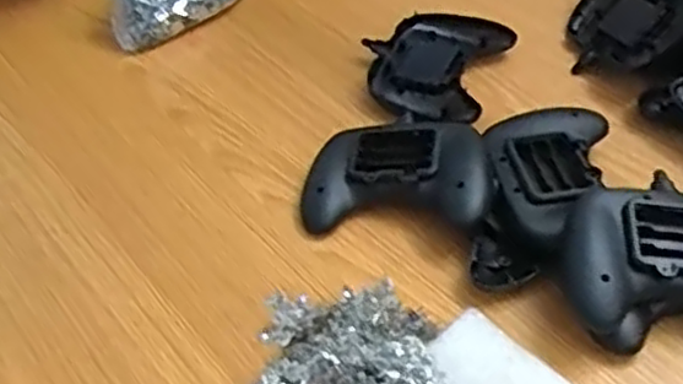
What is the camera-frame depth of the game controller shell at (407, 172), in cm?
53.6
